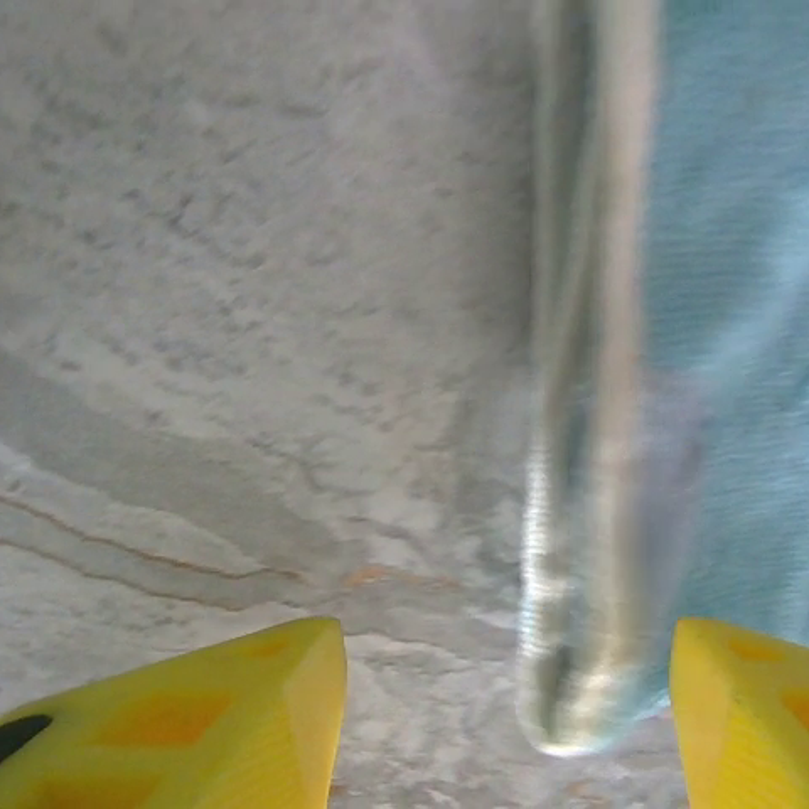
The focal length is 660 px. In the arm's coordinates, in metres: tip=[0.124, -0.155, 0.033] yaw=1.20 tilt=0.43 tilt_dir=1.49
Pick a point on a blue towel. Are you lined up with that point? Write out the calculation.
Blue towel: at (782, 346)
Going straight down, the gripper lands at: (450, 569)
Error right in the image ≈ 0.059 m
Error up in the image ≈ 0.036 m
Image right, in the arm's axes = (cos(yaw), sin(yaw)) = (cos(1.20), sin(1.20)) = (0.362, 0.932)
Image up, in the arm's axes = (-sin(yaw), cos(yaw)) = (-0.932, 0.362)
Move = error right * image right + error up * image up = 0.059 * (0.362, 0.932) + 0.036 * (-0.932, 0.362) = (-0.012, 0.068) m
Goal = tip + move = (0.124, -0.155) + (-0.012, 0.068) = (0.112, -0.087) m
Length of the move = sqrt((-0.012)^2 + 0.068^2) = 0.069 m
Lined up (within 0.02 m)? 0.069 >= 0.02, so no
